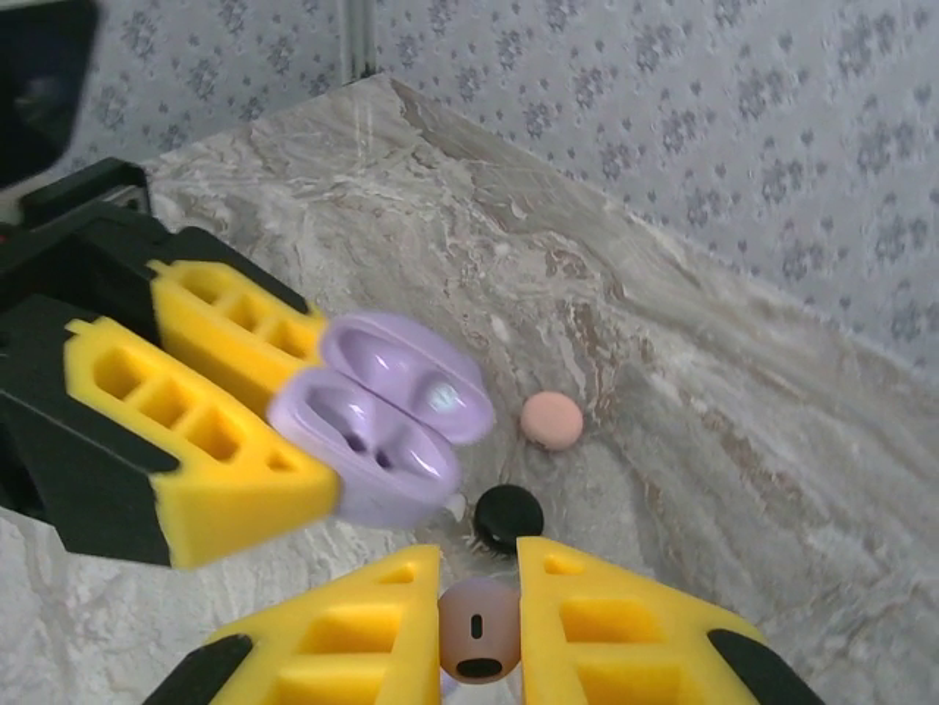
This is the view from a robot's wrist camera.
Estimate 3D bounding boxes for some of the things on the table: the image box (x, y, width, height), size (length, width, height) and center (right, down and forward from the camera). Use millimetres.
pink round object: [521, 391, 63, 60], [46, 44, 19], [64, 57, 457] mm

